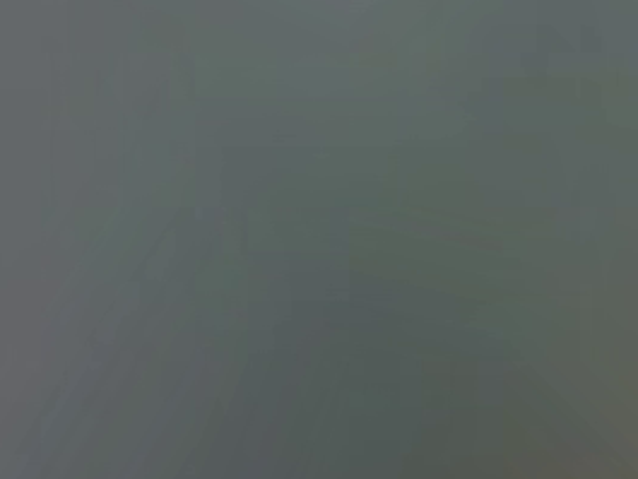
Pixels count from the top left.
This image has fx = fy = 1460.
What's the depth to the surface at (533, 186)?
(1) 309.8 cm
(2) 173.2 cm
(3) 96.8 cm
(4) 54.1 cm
(4)
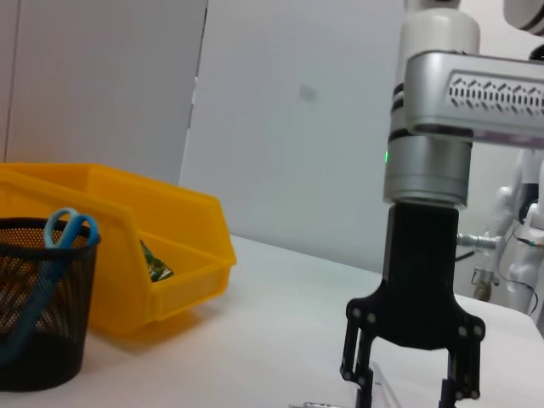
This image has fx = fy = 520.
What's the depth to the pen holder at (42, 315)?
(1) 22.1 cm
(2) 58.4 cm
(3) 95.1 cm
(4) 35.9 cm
(4)
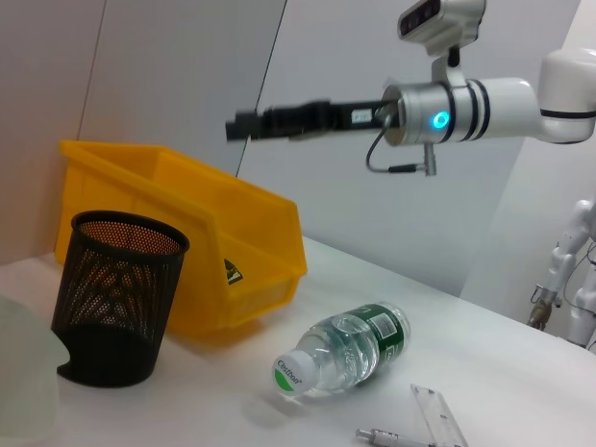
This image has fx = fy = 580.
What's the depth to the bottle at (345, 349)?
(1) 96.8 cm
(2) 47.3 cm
(2)
